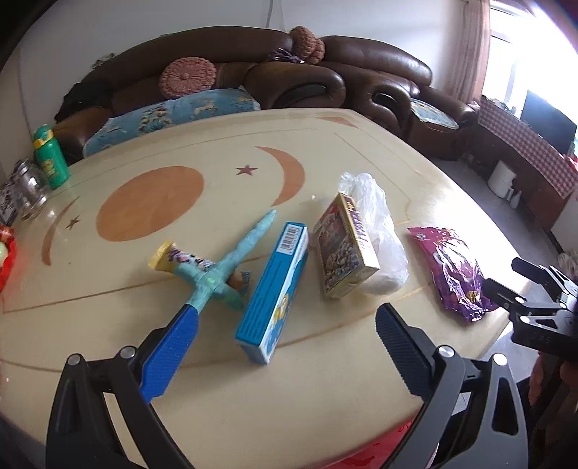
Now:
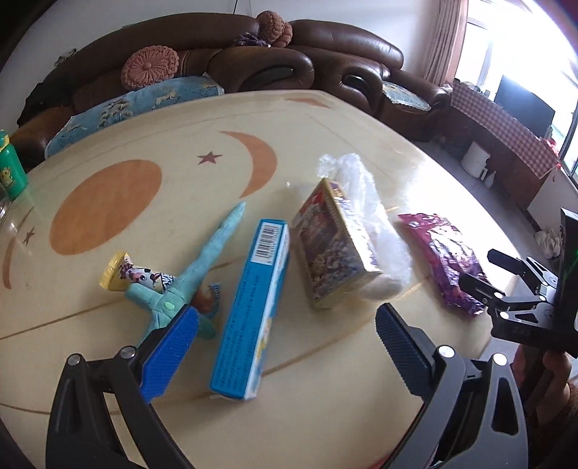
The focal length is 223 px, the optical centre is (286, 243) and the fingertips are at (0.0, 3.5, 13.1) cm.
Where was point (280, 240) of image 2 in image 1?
[300, 237]
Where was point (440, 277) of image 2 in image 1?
[440, 283]
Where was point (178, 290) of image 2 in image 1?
[218, 270]
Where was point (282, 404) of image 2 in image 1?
[289, 373]
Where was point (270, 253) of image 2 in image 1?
[291, 246]
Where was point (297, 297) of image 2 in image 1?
[312, 288]
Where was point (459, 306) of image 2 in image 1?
[457, 311]
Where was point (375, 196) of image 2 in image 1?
[386, 210]
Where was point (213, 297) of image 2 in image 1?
[244, 281]
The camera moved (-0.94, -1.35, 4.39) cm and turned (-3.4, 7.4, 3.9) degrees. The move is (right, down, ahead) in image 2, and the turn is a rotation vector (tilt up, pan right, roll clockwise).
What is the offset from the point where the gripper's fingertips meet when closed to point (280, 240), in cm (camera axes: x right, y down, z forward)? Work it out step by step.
Same point in image 1: (300, 237)
Lens distortion: small
With the camera's turn undone = (300, 237) rotated by (3.4, -7.4, -3.9) degrees = (270, 224)
Disparity in y = 224 - 240 = -16 px
Pixels from centre = 224 - 243 = -19 px
Depth = (focal length · move down - pixels from centre · move ahead) / disparity = (223 · (-1.35) - (-19) · 4.39) / (-16) = (-301.05 - (-83.41)) / (-16) = -217.64 / (-16) = 13.6 cm
Right of the camera = (x - centre x) · depth / focal length = (280 - 286) · 13.6 / 223 = -0.4 cm
Down from the camera = (y - centre y) · depth / focal length = (240 - 243) · 13.6 / 223 = -0.2 cm
Offset = (right, down, depth) - fingertips = (-0.4, -0.2, 13.6) - (0.0, 3.5, 13.1) = (-0.4, -3.7, 0.5) cm
Between the fingers? no
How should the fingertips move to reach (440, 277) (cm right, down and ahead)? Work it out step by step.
Same point in image 1: (440, 283)
Lens distortion: large, but it mostly cancels out here
With the camera's turn undone = (440, 283) rotated by (3.4, -7.4, -3.9) degrees = (402, 258)
Disparity in x = 402 - 440 = -38 px
Pixels from centre = 402 - 286 = 116 px
Depth = (focal length · move right - pixels from centre · move ahead) / disparity = (223 · (-0.94) - 116 · 4.39) / (-38) = (-209.62 - 509.24) / (-38) = -718.86 / (-38) = 18.9 cm
Right of the camera ≈ 15.9 cm
Down from the camera ≈ 3.6 cm
Offset = (right, down, depth) - fingertips = (15.9, 3.6, 18.9) - (0.0, 3.5, 13.1) = (15.9, 0.1, 5.8) cm
Between the fingers? no
